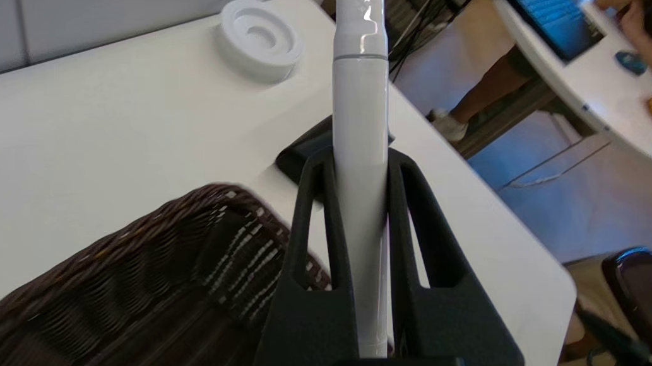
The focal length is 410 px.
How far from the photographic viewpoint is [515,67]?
1.478m

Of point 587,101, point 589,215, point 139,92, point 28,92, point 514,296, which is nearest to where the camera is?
point 28,92

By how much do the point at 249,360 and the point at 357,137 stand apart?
0.275 m

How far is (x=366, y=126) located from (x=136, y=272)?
8.39 inches

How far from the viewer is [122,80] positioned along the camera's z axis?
0.420m

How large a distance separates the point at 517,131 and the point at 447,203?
204.8 cm

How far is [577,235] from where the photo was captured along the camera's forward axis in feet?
6.700

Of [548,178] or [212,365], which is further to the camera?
[548,178]

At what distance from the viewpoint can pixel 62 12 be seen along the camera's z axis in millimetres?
368

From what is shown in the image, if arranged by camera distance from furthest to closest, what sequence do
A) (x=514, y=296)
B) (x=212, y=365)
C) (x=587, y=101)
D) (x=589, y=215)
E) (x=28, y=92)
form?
(x=589, y=215) > (x=587, y=101) > (x=514, y=296) > (x=28, y=92) > (x=212, y=365)

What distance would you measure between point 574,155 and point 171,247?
8.933ft

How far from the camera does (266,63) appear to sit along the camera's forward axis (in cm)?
48.0

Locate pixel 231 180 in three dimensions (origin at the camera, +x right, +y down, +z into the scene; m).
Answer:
(-0.095, -0.003, 0.415)

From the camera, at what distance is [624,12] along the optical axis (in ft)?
4.117

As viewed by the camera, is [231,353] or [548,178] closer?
[231,353]

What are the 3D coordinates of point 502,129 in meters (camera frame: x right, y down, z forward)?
(0.632, -0.192, 1.440)

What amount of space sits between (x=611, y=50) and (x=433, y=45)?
1276 mm

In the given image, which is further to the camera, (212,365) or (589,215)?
(589,215)

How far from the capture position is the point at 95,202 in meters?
0.348

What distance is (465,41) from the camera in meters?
2.513

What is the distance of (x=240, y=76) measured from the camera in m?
0.491

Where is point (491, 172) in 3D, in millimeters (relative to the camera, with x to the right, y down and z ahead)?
(834, -51, 2026)

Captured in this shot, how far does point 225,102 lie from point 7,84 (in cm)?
19.8
